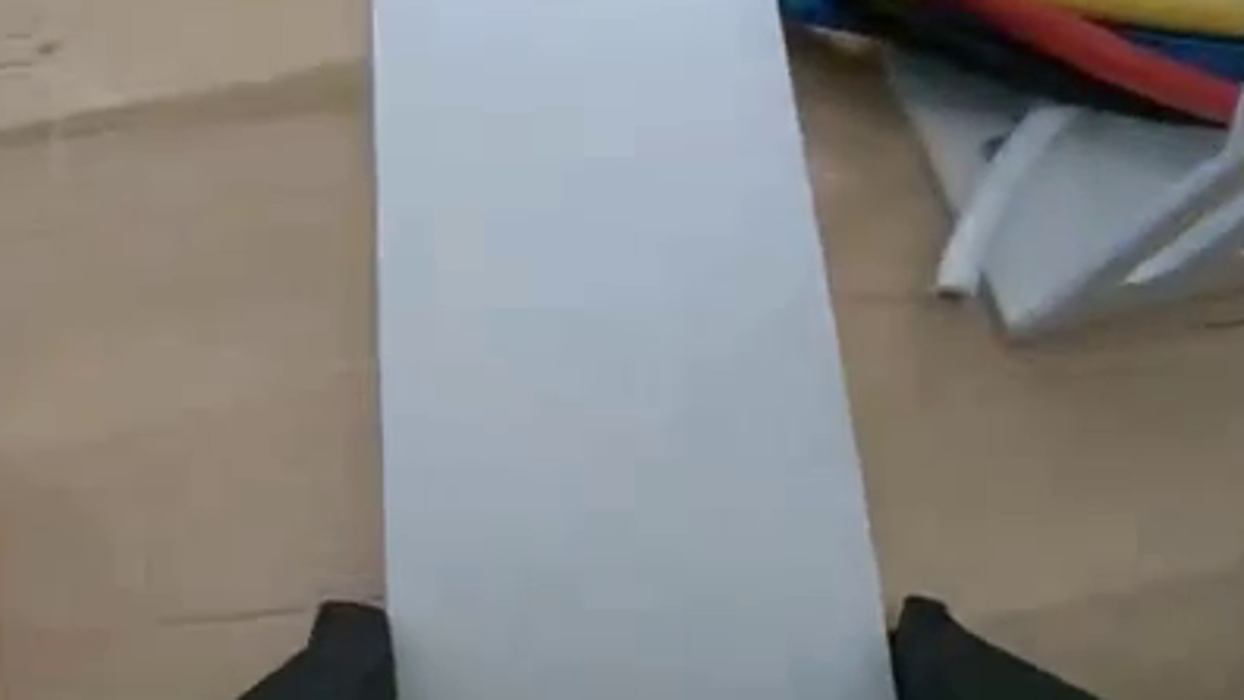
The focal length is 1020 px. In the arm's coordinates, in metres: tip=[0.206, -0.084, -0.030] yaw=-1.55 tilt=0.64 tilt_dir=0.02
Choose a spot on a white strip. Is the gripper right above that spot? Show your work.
White strip: pixel (617, 472)
Where the gripper would land: (636, 655)
Offset right in the image ≈ -0.003 m
Offset up in the image ≈ 0.016 m
Image right, in the arm's axes = (cos(yaw), sin(yaw)) = (cos(-1.55), sin(-1.55)) = (0.021, -1.000)
Image up, in the arm's axes = (-sin(yaw), cos(yaw)) = (1.000, 0.021)
Move = offset right · image right + offset up · image up = -0.003 · (0.021, -1.000) + 0.016 · (1.000, 0.021) = (0.016, 0.003) m
Goal = tip + move = (0.206, -0.084) + (0.016, 0.003) = (0.222, -0.081) m
Length of the move = √(0.016² + 0.003²) = 0.016 m
Lined up (within 0.02 m)? 0.016 < 0.02, so yes
